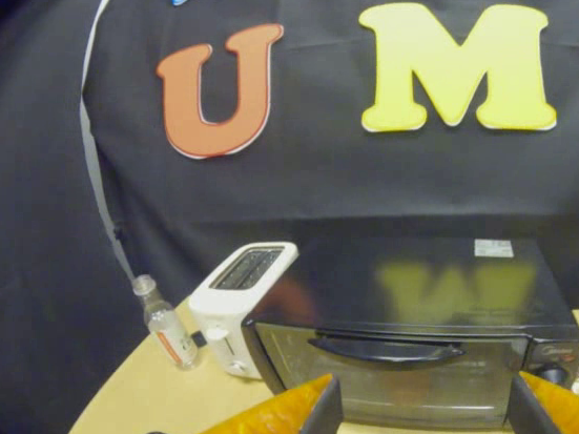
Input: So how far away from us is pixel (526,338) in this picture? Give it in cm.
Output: 20.6 cm
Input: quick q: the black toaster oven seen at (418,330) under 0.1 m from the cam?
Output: No
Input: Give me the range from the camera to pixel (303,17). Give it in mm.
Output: 575 mm
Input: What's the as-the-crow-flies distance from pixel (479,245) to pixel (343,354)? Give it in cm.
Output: 26.0 cm
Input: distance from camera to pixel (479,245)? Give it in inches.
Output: 15.5 in
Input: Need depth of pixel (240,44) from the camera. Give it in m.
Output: 0.635 m
